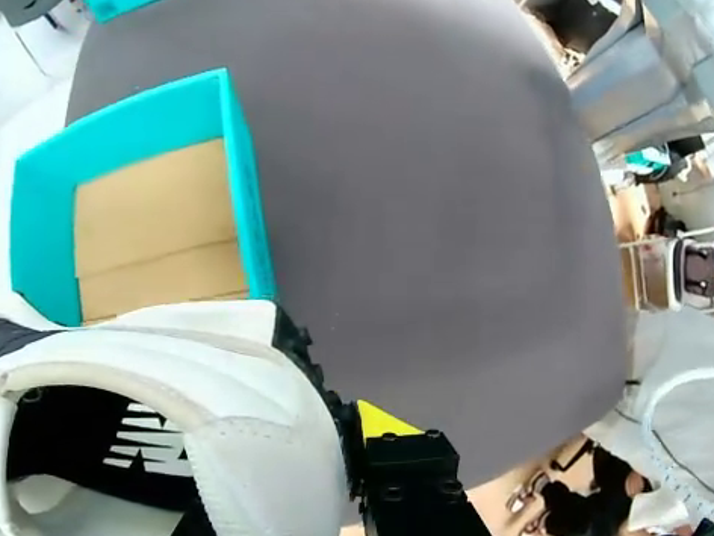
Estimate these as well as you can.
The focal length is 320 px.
- Tell me the distance from the viewpoint to point <495, 130>.
- It's roughly 450 mm from the lens.
- Tell me the distance from the viewpoint to point <149, 244>.
- It's roughly 350 mm from the lens.
- Tell me the distance from the viewpoint to point <330, 239>.
- It's roughly 394 mm from the lens.
- Tell me the distance from the viewpoint to point <147, 177>.
- It's roughly 354 mm from the lens.
- Tell me the distance from the viewpoint to point <546, 140>.
- It's roughly 470 mm from the lens.
- Tell me the distance from the viewpoint to point <223, 388>.
- It's roughly 65 mm from the lens.
- Depth of point <465, 208> from the viewer?
- I'd say 428 mm.
- I'd like to know the distance between point <546, 140> and point <147, 177>.
- Just about 644 mm.
